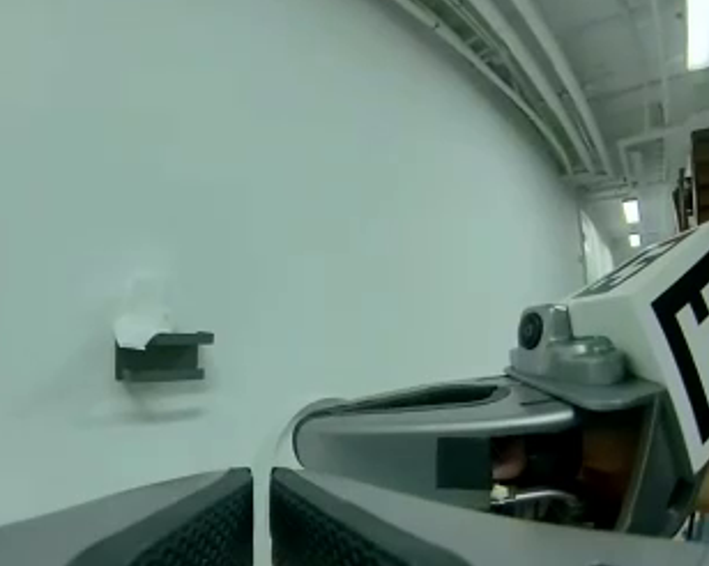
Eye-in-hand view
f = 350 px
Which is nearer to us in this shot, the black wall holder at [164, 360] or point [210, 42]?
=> The black wall holder at [164, 360]
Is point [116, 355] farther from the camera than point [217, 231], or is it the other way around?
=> Point [217, 231]
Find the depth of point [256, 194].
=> Approximately 84.0 cm
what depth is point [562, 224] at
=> Approximately 342.6 cm
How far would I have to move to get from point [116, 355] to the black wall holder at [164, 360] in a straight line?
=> Approximately 9.9 cm
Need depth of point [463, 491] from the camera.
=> Approximately 11.0 cm
